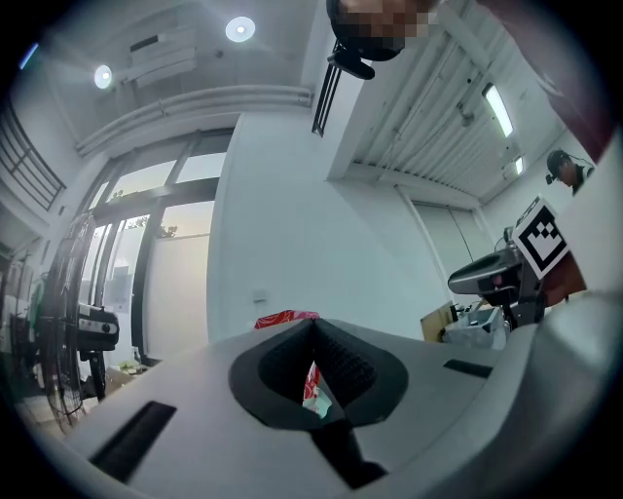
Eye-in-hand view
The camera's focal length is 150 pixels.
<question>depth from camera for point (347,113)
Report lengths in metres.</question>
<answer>1.04 metres</answer>
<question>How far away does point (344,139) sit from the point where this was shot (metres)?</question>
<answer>1.23 metres</answer>
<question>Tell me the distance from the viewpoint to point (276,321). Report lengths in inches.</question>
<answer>14 inches</answer>
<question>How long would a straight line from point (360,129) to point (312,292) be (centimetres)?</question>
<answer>153 centimetres</answer>
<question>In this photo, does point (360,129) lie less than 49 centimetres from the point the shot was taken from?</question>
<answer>no</answer>
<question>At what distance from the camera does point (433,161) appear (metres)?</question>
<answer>1.91 metres</answer>
